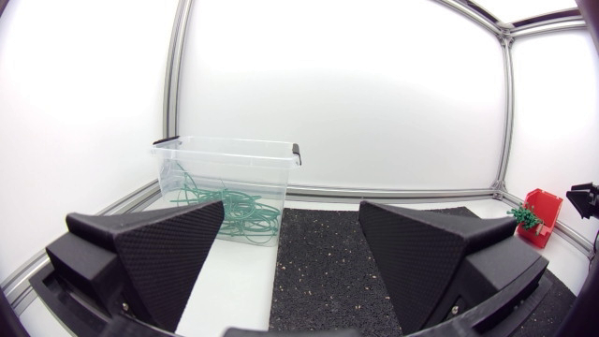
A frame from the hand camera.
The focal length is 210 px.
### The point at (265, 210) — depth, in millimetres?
355

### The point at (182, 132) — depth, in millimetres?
625

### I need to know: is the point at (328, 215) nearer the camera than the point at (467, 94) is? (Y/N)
Y

